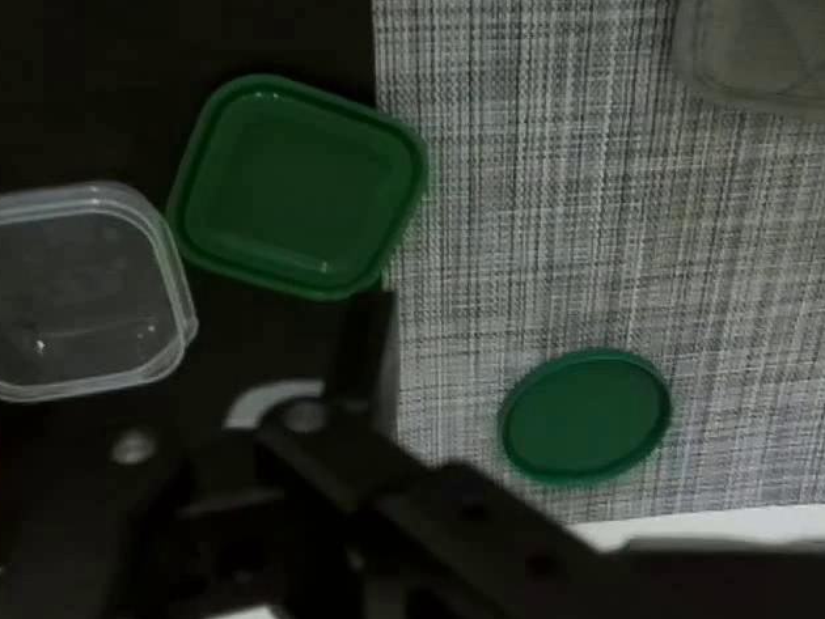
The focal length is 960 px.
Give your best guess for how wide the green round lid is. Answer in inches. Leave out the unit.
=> 3.4
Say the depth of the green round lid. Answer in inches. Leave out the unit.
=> 18.8
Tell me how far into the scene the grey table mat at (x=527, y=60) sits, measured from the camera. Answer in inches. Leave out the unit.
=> 14.5
